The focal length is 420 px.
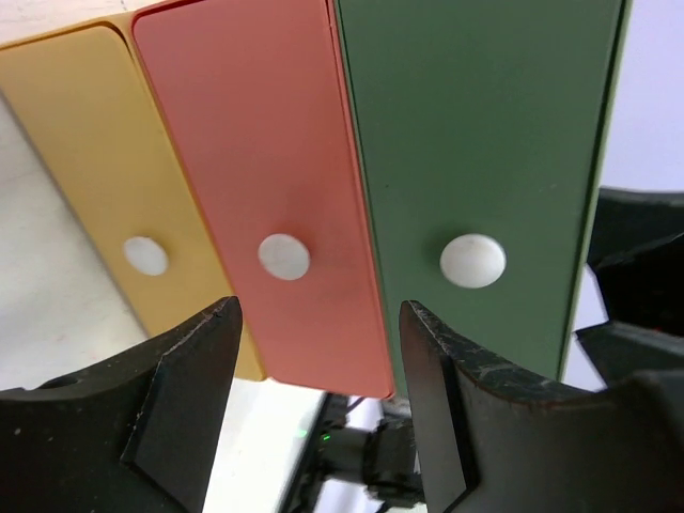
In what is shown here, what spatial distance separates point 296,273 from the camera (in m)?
0.173

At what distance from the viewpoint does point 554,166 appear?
0.121 meters

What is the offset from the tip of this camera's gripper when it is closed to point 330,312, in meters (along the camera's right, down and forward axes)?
(0.004, 0.006, 0.038)

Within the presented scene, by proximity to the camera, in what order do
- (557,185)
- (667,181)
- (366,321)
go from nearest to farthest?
(557,185) < (366,321) < (667,181)

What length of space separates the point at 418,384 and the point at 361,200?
66 millimetres

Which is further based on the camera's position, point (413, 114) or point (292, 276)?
point (292, 276)

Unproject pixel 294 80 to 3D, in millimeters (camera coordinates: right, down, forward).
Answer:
(-12, -56, 131)

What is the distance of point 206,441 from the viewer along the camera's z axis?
11.1 cm

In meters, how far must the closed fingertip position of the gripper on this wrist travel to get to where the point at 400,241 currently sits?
0.038

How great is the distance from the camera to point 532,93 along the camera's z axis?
0.111 m

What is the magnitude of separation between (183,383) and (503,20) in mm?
117

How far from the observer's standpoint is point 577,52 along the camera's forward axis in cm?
10.2

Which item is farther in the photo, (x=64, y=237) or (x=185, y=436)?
(x=64, y=237)

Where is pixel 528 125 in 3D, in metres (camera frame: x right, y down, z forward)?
(0.054, -0.038, 0.116)

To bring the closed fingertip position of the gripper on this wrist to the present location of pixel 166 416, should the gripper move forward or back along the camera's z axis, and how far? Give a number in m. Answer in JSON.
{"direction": "back", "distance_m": 0.065}

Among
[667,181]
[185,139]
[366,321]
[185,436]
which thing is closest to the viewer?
[185,436]

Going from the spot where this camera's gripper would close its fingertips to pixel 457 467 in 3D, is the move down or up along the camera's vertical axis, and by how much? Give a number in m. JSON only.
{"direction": "down", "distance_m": 0.022}

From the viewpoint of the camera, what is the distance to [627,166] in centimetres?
50.4

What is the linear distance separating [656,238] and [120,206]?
0.273 metres

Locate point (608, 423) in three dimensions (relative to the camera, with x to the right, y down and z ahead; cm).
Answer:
(2.7, 1.6, 4.0)

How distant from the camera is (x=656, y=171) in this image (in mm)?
497

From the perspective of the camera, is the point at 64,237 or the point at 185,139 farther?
the point at 64,237

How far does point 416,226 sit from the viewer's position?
0.147 m

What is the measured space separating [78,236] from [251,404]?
0.219m

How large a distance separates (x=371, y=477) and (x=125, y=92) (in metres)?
0.444

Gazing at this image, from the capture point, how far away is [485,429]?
0.063m

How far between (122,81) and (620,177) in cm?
56.4
